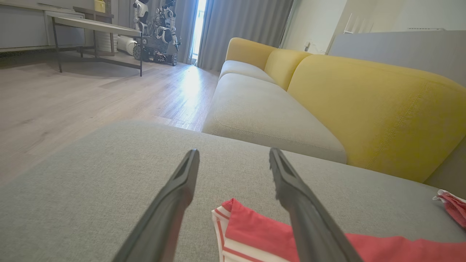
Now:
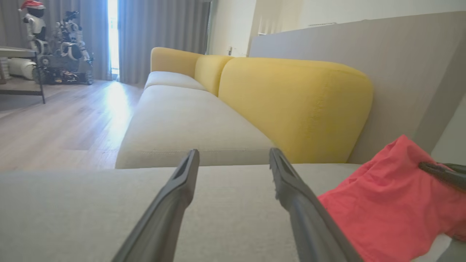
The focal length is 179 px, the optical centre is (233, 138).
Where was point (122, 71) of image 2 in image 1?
[200, 57]
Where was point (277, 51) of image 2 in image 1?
[363, 53]
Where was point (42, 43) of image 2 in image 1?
[143, 25]
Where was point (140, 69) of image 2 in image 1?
[216, 57]
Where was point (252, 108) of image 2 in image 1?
[324, 108]
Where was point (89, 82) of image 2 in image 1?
[173, 63]
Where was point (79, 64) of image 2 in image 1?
[168, 47]
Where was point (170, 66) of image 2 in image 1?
[244, 56]
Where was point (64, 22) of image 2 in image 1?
[163, 9]
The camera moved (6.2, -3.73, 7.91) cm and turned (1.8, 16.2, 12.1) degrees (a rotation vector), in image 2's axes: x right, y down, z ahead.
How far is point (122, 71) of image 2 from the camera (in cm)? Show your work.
Match in image 1: (200, 57)
Lens distortion: small
Without the rotation = (200, 57) rotated by (-1.8, -16.2, -12.1) degrees = (126, 70)
Parallax in x = 126 - 122 = 4 px, too small to triangulate
Estimated depth ~ 307.2 cm
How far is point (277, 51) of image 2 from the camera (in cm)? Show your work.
Match in image 1: (363, 53)
Lens distortion: small
Without the rotation = (363, 53) rotated by (-1.8, -16.2, -12.1) degrees = (280, 53)
Parallax in x = 280 - 277 = 3 px, too small to triangulate
Estimated depth ~ 134.7 cm
